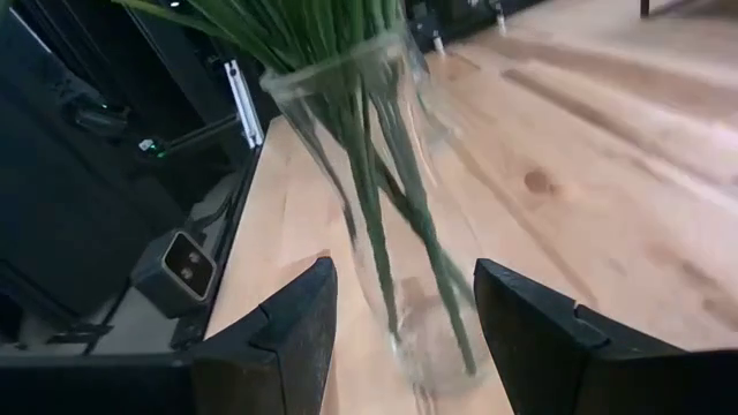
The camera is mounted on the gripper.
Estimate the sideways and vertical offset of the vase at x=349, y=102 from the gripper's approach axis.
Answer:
0.7 in to the left, 1.8 in up
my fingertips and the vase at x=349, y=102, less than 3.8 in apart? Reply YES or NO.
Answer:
YES
